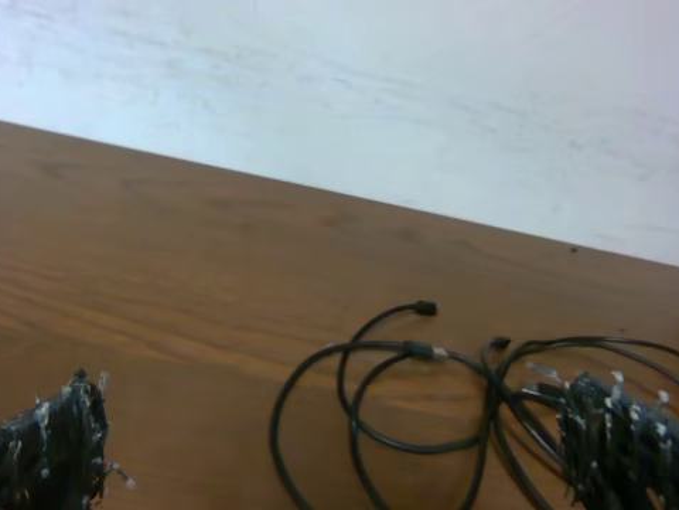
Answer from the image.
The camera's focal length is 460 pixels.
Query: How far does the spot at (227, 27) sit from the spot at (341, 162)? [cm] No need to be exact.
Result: 21 cm.
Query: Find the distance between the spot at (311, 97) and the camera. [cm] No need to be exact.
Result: 56 cm.
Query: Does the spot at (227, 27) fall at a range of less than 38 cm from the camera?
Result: No.
